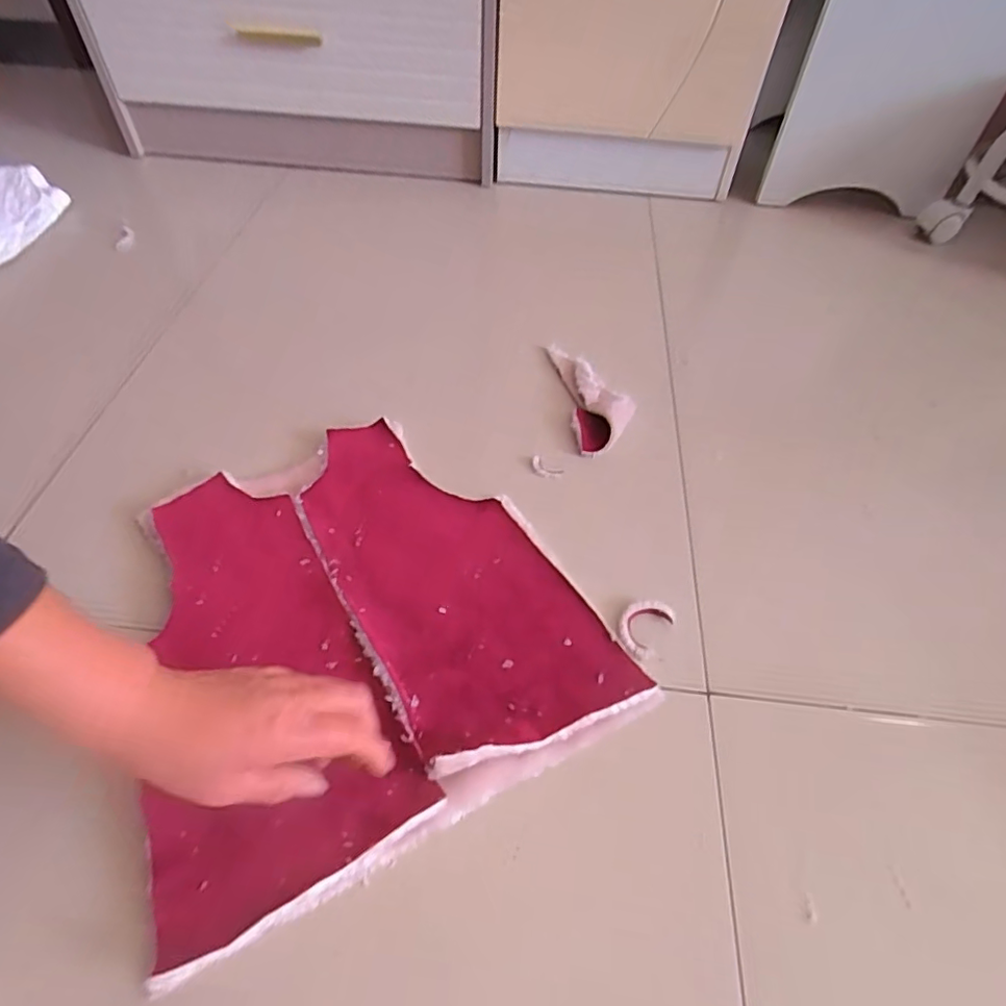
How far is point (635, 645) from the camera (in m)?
0.467
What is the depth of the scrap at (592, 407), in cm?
63.4
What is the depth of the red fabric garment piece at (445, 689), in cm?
46.0
